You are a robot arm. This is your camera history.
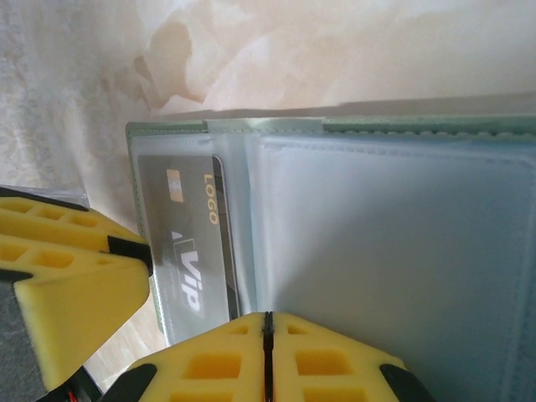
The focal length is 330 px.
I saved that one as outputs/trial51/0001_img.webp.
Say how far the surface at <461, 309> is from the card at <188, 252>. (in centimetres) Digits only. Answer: 8.9
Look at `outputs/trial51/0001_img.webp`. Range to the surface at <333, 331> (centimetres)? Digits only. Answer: 8.2
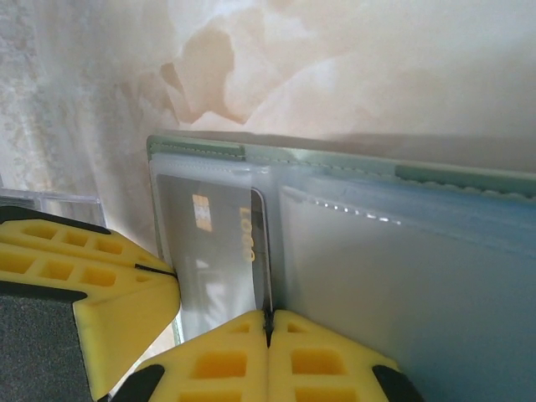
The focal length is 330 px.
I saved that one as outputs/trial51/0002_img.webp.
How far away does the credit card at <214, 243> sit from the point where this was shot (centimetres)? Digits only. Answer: 11.1
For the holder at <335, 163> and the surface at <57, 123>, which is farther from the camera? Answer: surface at <57, 123>
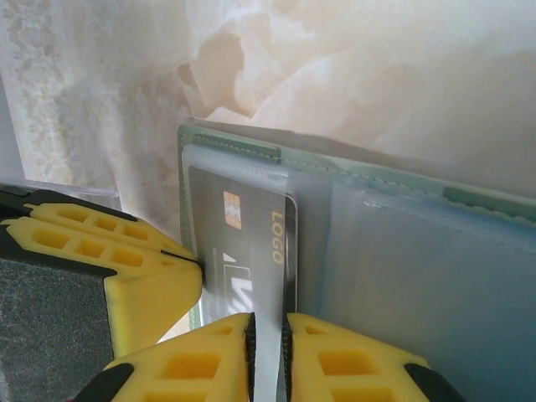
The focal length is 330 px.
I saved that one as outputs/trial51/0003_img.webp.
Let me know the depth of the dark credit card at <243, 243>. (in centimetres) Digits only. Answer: 10.7
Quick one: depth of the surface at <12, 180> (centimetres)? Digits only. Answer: 56.6
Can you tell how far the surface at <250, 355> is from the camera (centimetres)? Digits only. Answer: 9.0
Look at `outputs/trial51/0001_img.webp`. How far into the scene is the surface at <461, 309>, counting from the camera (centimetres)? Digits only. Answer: 6.0
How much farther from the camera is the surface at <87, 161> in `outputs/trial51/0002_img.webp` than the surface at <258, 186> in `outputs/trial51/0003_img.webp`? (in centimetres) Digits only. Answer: 10.0
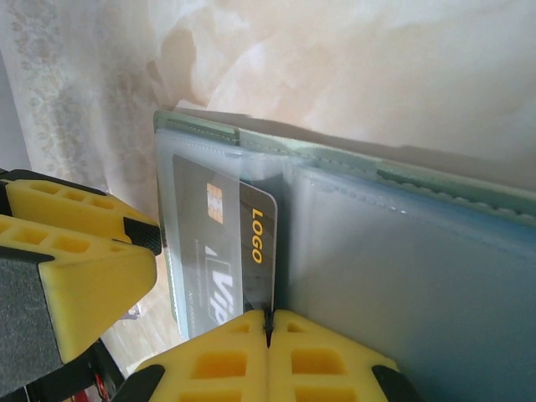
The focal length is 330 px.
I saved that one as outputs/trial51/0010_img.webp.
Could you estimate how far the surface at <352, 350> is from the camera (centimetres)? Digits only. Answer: 6.9
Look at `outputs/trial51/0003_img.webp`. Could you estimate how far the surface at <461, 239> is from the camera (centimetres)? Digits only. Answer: 6.3
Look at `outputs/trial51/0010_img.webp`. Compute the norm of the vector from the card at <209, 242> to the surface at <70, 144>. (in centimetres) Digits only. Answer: 22.4
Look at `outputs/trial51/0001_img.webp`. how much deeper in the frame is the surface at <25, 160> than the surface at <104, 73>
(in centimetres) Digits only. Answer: 15.4
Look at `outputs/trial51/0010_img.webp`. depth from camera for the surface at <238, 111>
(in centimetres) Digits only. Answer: 9.7
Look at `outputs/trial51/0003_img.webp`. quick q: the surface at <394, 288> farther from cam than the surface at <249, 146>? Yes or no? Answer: no
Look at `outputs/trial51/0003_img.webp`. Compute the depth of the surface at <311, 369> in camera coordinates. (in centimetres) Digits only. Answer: 6.2
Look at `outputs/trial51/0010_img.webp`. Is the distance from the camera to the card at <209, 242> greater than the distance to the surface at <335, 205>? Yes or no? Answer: yes
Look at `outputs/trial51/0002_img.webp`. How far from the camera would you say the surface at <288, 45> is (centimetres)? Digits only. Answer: 7.7
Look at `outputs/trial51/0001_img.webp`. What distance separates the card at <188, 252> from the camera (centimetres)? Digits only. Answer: 12.1
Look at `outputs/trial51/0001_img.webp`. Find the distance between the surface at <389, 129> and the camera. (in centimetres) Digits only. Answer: 6.5
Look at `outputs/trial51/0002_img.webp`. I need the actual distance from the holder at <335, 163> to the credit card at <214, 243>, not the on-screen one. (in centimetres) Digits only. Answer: 5.4
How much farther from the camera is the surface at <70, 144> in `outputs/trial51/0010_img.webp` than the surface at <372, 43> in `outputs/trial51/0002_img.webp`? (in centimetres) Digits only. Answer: 20.9
